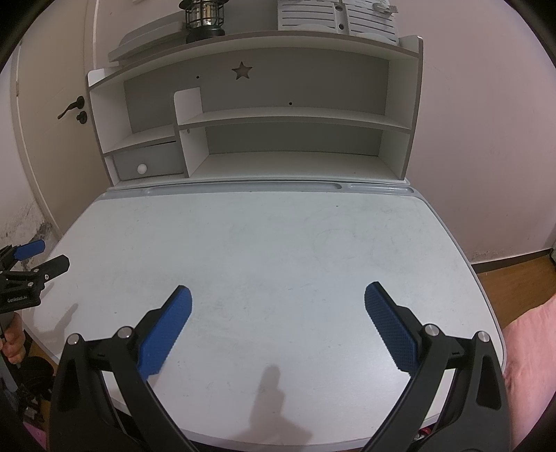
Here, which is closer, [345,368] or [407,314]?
[407,314]

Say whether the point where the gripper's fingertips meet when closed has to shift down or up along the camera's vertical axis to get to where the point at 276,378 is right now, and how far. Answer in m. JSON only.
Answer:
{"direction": "down", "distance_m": 0.096}

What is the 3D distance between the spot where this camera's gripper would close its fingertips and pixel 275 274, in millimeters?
119

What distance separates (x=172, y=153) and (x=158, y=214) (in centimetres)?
16.7

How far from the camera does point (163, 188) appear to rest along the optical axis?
1.395 ft

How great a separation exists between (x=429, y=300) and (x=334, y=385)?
0.150 metres

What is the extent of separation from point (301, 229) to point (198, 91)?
0.446m

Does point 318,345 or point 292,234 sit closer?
point 318,345

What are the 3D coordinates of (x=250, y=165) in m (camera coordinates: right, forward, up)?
(-0.065, 0.484, 0.146)

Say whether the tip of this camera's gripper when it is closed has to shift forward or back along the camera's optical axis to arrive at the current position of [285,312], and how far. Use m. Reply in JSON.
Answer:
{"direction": "forward", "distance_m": 0.079}

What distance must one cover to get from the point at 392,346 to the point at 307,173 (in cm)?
40.6

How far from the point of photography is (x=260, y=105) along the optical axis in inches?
18.74

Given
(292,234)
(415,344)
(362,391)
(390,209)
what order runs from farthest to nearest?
(390,209), (292,234), (362,391), (415,344)

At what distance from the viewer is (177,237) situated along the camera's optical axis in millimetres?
298

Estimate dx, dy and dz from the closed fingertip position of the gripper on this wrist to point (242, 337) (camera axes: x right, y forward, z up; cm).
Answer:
(-3.7, 5.7, -6.9)

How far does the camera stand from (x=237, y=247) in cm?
28.1

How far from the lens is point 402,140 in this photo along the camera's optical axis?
39.3 cm

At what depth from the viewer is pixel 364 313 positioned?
0.652 ft

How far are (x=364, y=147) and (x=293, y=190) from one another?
295 mm

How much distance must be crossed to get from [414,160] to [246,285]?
0.612m

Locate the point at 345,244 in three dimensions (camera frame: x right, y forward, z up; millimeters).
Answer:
(90, 278, -23)

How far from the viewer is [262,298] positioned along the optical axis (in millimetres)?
220

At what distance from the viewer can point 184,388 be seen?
140mm

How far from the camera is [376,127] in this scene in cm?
35.9

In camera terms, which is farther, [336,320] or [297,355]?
[336,320]

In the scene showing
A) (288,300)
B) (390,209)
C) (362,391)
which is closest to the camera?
(362,391)

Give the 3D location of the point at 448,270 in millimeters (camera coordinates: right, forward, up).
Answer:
(238, 226, -60)
